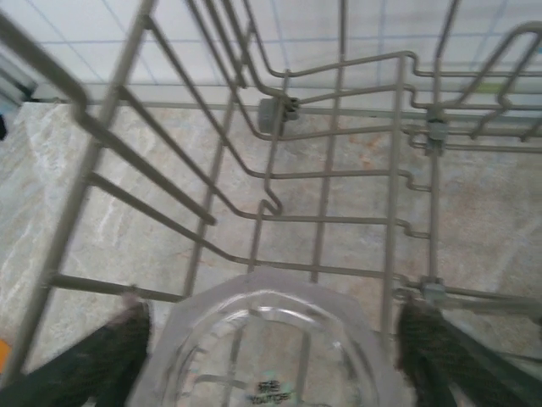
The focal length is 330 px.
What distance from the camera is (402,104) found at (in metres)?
0.243

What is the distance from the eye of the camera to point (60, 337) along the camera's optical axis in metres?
0.255

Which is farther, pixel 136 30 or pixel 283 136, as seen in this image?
pixel 283 136

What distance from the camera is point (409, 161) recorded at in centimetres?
23.8

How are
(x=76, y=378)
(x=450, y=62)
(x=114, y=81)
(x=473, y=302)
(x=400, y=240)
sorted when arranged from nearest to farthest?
(x=76, y=378), (x=114, y=81), (x=473, y=302), (x=400, y=240), (x=450, y=62)

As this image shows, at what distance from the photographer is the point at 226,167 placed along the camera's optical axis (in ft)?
0.910

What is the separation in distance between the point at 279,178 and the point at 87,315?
0.604 ft

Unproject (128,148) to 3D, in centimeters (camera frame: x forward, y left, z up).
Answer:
(10.5, 4.5, 1.8)

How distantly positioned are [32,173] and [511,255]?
40.9 cm

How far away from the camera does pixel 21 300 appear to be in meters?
0.275

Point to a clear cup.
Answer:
[262,348]

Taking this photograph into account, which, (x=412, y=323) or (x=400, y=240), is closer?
(x=412, y=323)

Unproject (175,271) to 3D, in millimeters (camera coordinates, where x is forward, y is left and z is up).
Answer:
(254, 72, -51)

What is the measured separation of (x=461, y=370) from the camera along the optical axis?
6.6cm

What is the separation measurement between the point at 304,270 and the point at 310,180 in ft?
0.228

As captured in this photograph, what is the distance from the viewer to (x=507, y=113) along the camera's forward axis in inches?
9.19

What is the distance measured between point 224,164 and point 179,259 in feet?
0.278

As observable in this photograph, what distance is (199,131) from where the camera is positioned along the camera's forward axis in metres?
0.298
